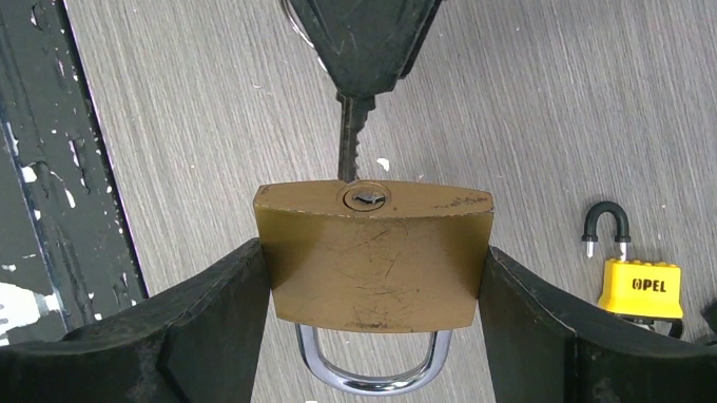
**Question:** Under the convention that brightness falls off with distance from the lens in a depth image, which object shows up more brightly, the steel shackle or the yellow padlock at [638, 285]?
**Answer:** The steel shackle

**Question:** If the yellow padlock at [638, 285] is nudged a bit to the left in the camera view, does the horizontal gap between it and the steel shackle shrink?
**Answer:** Yes

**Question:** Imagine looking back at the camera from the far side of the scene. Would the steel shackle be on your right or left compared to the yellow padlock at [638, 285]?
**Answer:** Right

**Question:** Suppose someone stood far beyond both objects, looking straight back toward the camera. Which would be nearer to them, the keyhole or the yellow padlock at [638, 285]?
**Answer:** The yellow padlock

